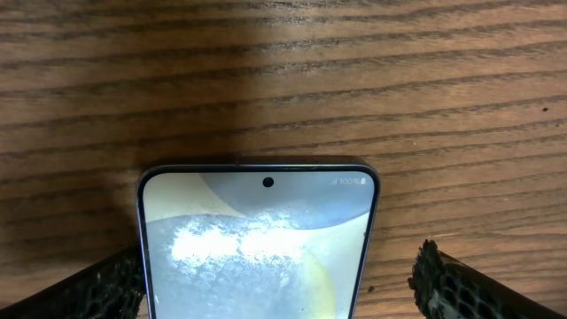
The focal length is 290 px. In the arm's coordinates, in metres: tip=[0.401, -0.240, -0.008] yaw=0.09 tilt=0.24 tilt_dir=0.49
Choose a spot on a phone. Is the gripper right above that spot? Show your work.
Phone: at (254, 229)
Going straight down, the gripper lands at: (280, 259)
Gap right in the image ≈ -0.009 m
Gap up in the image ≈ 0.013 m
Image right, in the arm's axes = (cos(yaw), sin(yaw)) = (cos(0.09), sin(0.09)) = (0.996, 0.090)
Image up, in the arm's axes = (-sin(yaw), cos(yaw)) = (-0.090, 0.996)
Move = gap right × image right + gap up × image up = -0.009 × (0.996, 0.090) + 0.013 × (-0.090, 0.996) = (-0.010, 0.012) m
Target = tip + move = (0.401, -0.240) + (-0.010, 0.012) = (0.391, -0.228) m
Distance to move = √((-0.010)² + 0.012²) = 0.016 m
Lined up (within 0.02 m)? 0.016 < 0.02, so yes
